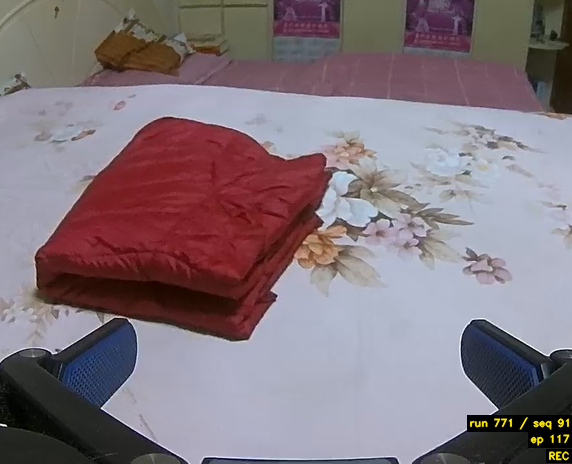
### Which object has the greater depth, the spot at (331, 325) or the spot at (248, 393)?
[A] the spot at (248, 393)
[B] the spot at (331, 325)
B

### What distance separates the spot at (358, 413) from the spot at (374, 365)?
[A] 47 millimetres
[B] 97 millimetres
A

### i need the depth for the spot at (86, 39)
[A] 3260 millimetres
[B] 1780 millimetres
B

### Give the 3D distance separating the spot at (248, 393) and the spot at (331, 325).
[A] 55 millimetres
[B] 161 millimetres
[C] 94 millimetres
C

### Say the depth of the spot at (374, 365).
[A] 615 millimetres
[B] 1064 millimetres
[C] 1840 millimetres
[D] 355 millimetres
D

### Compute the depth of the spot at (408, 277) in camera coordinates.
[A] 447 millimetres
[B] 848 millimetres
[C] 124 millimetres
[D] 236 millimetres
A

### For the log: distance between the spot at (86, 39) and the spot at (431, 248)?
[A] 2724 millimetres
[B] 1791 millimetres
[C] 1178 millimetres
B

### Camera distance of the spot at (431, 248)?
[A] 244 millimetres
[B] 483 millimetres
B

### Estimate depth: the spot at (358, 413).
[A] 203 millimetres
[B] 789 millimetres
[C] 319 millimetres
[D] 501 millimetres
C

